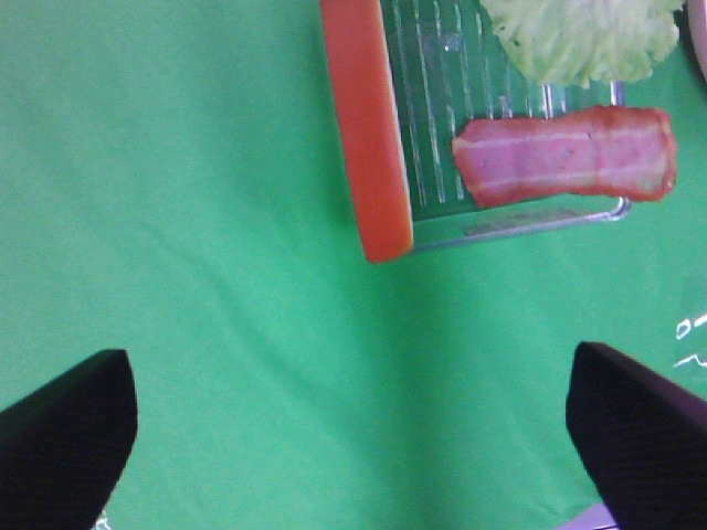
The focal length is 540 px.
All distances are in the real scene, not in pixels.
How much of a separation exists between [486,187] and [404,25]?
0.326 ft

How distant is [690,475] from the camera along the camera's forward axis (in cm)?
8.3

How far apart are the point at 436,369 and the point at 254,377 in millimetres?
111

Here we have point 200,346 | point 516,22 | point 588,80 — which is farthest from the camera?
point 200,346

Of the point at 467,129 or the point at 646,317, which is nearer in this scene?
the point at 467,129

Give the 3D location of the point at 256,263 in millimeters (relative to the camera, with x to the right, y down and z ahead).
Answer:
(-55, 13, 316)

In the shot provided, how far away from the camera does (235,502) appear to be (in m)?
0.343

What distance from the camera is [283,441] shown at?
0.337 meters

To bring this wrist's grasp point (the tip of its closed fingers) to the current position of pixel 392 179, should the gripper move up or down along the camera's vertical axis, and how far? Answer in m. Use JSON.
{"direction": "up", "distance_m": 0.054}

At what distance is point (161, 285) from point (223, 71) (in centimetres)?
12.6

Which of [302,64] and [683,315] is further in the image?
[683,315]

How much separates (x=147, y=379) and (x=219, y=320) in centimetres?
5.6

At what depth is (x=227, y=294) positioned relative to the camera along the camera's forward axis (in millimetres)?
318

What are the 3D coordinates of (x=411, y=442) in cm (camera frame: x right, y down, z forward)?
(3.7, 12.6, 34.2)

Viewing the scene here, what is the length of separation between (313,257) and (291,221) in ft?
0.082

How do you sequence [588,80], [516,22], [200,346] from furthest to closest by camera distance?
1. [200,346]
2. [516,22]
3. [588,80]

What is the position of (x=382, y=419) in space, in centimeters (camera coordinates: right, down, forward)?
(1.9, 11.0, 33.8)

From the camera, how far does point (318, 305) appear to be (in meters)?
0.322

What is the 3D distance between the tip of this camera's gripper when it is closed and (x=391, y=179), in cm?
9.7

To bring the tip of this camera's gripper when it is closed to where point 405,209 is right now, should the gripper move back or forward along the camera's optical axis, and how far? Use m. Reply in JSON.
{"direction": "forward", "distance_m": 0.085}

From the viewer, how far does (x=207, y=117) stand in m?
0.300

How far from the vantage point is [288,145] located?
1.001 feet

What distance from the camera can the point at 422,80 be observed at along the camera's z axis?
0.992 ft

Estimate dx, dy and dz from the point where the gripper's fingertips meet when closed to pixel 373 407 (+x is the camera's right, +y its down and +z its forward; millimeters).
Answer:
(14, 71, 215)

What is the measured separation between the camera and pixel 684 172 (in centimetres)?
32.0

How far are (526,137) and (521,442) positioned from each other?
0.189 metres

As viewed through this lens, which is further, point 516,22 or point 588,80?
point 516,22
